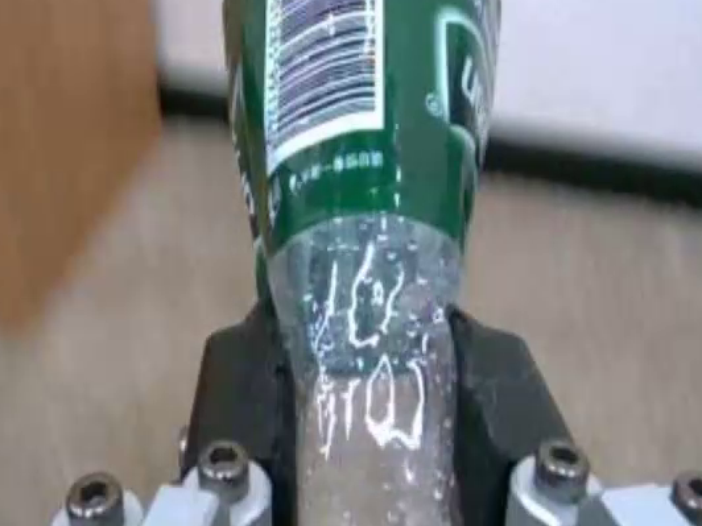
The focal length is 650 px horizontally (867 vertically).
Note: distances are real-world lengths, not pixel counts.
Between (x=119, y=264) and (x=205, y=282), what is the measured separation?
0.295 ft

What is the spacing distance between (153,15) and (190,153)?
0.12 meters

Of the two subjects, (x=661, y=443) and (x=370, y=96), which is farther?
(x=661, y=443)

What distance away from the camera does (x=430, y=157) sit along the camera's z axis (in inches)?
4.71

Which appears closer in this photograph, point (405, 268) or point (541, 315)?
point (405, 268)

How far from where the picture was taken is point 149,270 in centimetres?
65.8

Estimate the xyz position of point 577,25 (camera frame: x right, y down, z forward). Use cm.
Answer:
(22.0, -17.4, 66.7)

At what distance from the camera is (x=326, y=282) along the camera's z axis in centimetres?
11.4

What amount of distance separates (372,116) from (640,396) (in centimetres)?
56.1

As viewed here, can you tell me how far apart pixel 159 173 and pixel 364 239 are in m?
0.66

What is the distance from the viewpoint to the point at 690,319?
2.224ft

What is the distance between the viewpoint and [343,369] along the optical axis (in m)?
0.11

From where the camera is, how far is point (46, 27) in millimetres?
520

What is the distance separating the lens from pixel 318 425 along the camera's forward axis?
107 millimetres

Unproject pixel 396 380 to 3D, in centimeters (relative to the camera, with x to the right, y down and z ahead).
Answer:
(0.7, 1.5, 11.0)

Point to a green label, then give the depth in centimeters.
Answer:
(363, 106), 11.9 centimeters

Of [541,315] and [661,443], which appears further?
[541,315]

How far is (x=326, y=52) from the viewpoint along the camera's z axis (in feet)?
0.40
